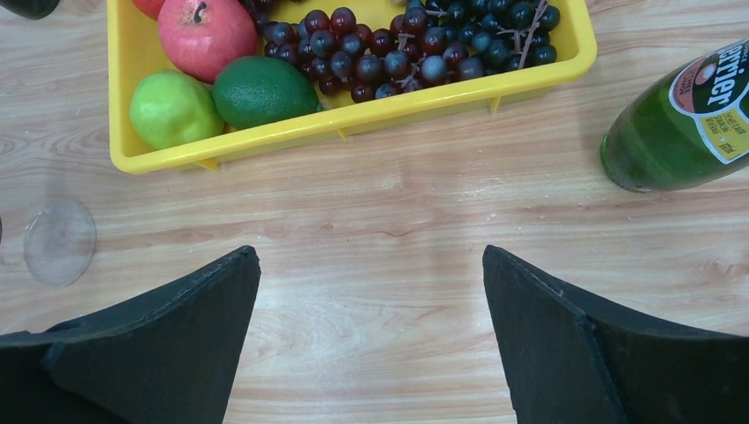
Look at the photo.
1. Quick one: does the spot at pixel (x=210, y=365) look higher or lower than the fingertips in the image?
lower
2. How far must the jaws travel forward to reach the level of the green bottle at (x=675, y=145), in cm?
7.8
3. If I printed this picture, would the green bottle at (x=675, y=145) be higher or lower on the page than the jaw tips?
higher
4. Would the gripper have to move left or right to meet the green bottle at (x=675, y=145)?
right
